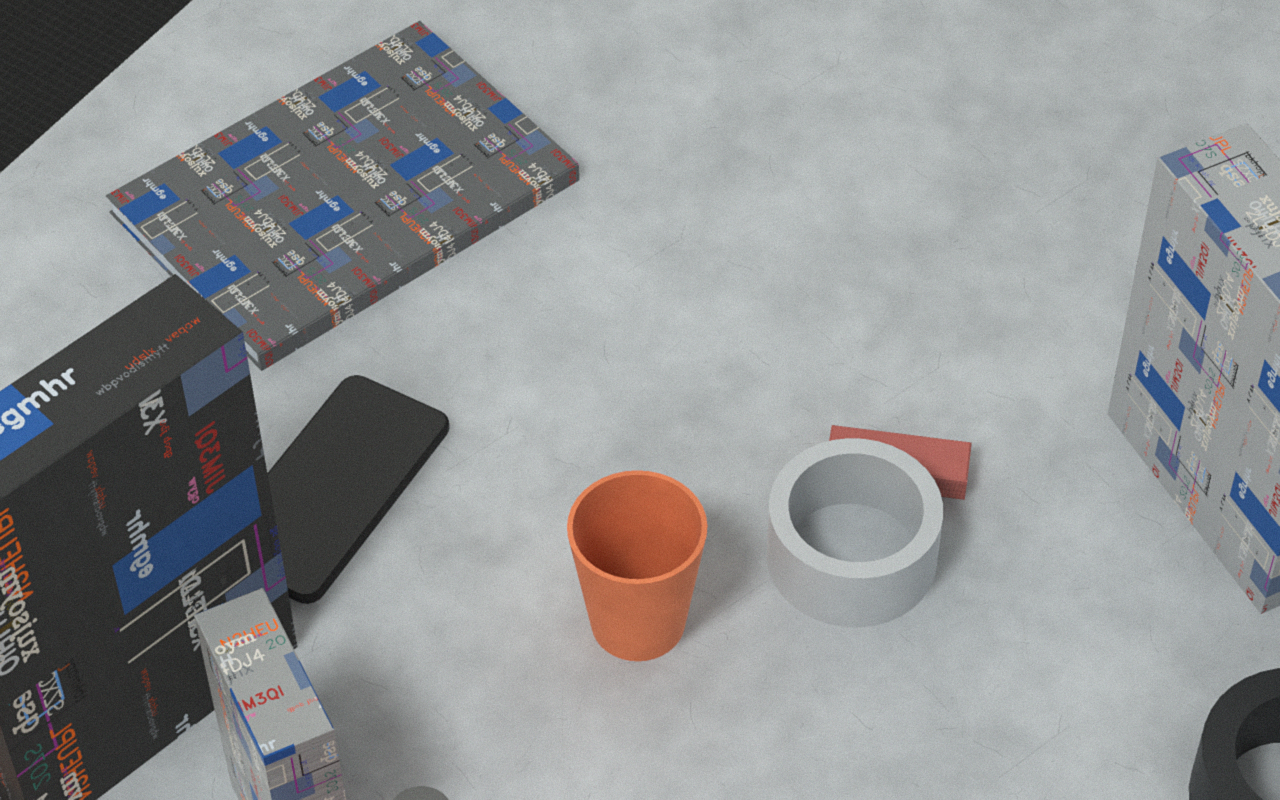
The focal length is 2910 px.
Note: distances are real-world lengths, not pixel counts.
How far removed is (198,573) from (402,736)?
16.0 cm

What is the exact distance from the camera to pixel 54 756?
1512 mm

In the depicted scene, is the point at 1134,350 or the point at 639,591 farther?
the point at 1134,350

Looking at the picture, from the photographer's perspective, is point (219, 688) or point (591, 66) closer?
point (219, 688)

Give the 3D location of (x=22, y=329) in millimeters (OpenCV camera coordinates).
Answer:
(-377, -43, 1776)

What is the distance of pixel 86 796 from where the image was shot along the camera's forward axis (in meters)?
1.56

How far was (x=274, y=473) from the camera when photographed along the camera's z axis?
5.563ft

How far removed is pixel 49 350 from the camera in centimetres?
176.5

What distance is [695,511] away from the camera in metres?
1.58

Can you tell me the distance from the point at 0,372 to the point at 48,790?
327 millimetres

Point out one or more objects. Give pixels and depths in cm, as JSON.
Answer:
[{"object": "book", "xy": [343, 191], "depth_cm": 182.4}, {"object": "cup", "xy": [637, 545], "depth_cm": 162.8}]

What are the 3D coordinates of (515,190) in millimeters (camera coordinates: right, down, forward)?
(-78, -132, 1824)

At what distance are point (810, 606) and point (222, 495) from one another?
0.35 metres

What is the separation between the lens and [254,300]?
176.8 cm

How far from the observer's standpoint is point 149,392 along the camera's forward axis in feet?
4.56

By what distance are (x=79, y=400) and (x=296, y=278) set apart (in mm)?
404

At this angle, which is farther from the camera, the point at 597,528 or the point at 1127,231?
the point at 1127,231

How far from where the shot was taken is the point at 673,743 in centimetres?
158.9
